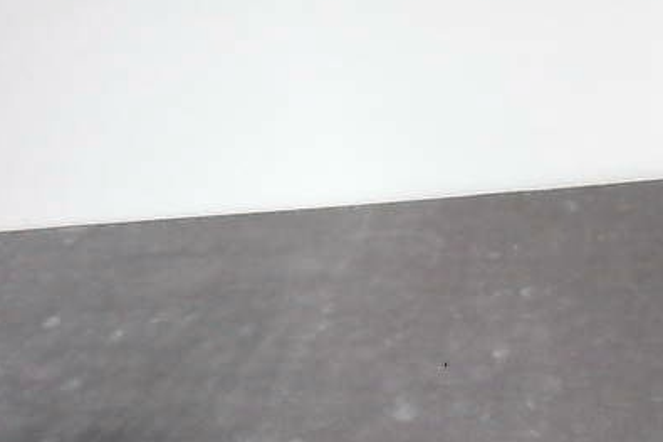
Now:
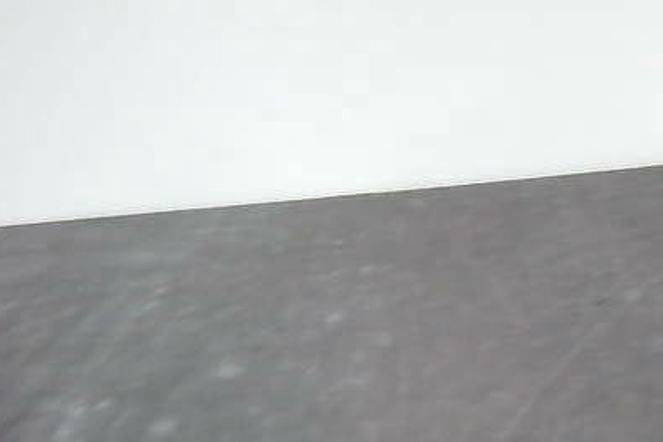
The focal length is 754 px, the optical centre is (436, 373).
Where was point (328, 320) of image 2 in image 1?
[494, 355]
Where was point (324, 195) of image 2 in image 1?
[472, 192]
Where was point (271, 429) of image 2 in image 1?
out of view
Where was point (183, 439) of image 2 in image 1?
out of view
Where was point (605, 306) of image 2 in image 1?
out of view
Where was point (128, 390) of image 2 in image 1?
[314, 429]
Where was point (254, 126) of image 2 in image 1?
[406, 125]
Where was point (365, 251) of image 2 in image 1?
[522, 268]
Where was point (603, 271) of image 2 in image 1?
out of view
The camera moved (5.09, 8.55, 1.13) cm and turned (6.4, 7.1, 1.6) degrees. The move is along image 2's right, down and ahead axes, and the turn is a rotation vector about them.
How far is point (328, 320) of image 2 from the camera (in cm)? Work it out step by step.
Match in image 1: (494, 355)
Lens distortion: small
Without the rotation = (494, 355) rotated by (-6.4, -7.1, -1.6) degrees = (401, 439)
Disparity in y = 439 − 320 = 119 px
Pixels from centre = 439 − 373 = 66 px
Depth = (focal length × move down − pixels from centre × move ahead) / disparity = (754 × 8.55 − 66 × 1.13) / 119 = (6446.7 − 74.58) / 119 = 6372.12 / 119 = 53.5 cm
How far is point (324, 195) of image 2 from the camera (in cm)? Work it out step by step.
Match in image 1: (472, 192)
Lens distortion: small
Without the rotation = (472, 192) rotated by (-6.4, -7.1, -1.6) degrees = (375, 279)
Disparity in y = 279 − 195 = 84 px
Pixels from centre = 279 − 373 = -94 px
Depth = (focal length × move down − pixels from centre × move ahead) / disparity = (754 × 8.55 − (-94) × 1.13) / 84 = (6446.7 − (-106.22)) / 84 = 6552.92 / 84 = 78.0 cm
